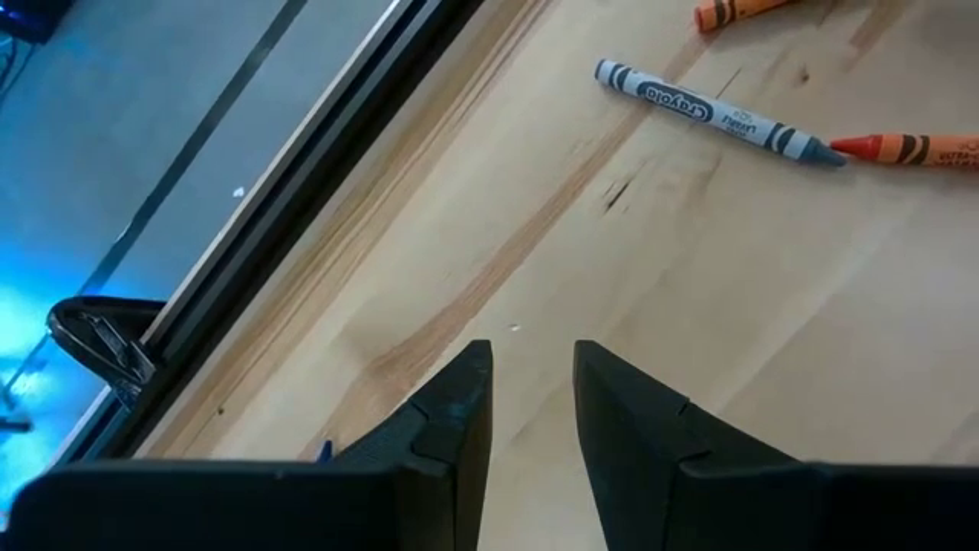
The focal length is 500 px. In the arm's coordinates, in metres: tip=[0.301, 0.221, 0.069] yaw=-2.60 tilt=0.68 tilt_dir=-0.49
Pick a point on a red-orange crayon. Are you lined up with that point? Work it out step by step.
Red-orange crayon: at (884, 147)
Spot straight below the gripper: (603, 376)
Offset right in the picture ≈ 0.092 m
Offset up in the picture ≈ 0.068 m
Picture right, in the arm's axes = (cos(yaw), sin(yaw)) = (cos(-2.60), sin(-2.60)) = (-0.857, -0.516)
Picture up, in the arm's axes = (-sin(yaw), cos(yaw)) = (0.516, -0.857)
Move = offset right × picture right + offset up × picture up = 0.092 × (-0.857, -0.516) + 0.068 × (0.516, -0.857) = (-0.044, -0.106) m
Target = tip + move = (0.301, 0.221) + (-0.044, -0.106) = (0.257, 0.115) m
Length of the move = √((-0.044)² + (-0.106)²) = 0.115 m
Lined up (within 0.02 m)? 0.115 ≥ 0.02, so no
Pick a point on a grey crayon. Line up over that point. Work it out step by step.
Grey crayon: at (742, 123)
Spot straight below the gripper: (603, 376)
Offset right in the picture ≈ 0.053 m
Offset up in the picture ≈ 0.085 m
Picture right, in the arm's axes = (cos(yaw), sin(yaw)) = (cos(-2.60), sin(-2.60)) = (-0.857, -0.516)
Picture up, in the arm's axes = (-sin(yaw), cos(yaw)) = (0.516, -0.857)
Move = offset right × picture right + offset up × picture up = 0.053 × (-0.857, -0.516) + 0.085 × (0.516, -0.857) = (-0.002, -0.100) m
Target = tip + move = (0.301, 0.221) + (-0.002, -0.100) = (0.299, 0.121) m
Length of the move = √((-0.002)² + (-0.100)²) = 0.100 m
Already lined up (within 0.02 m)? 0.100 ≥ 0.02, so no
